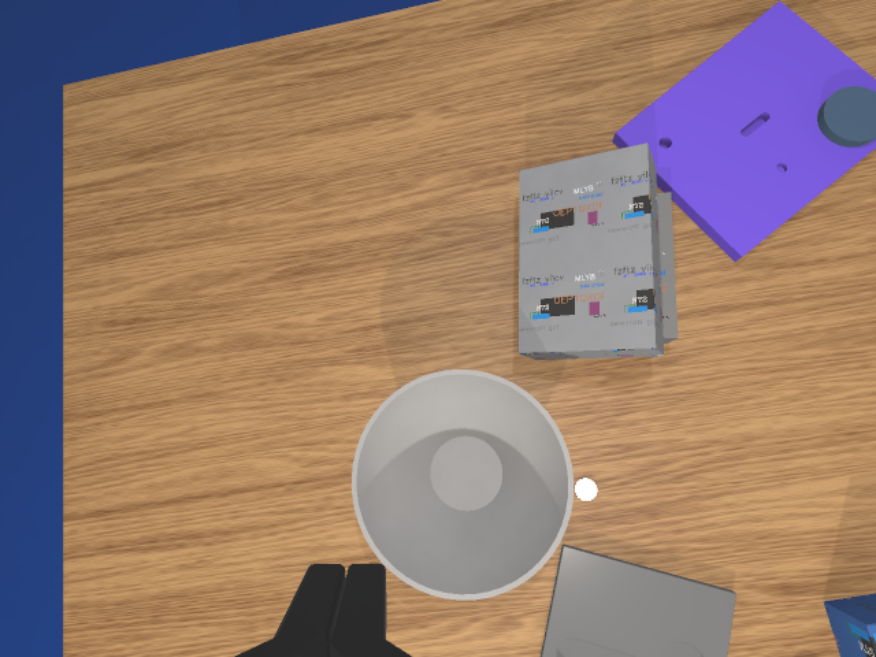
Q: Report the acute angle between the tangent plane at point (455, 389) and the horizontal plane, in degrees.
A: 57°
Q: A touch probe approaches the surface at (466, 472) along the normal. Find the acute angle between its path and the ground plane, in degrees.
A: 90°
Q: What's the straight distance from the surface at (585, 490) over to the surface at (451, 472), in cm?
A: 11 centimeters
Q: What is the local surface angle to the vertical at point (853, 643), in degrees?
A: 0°
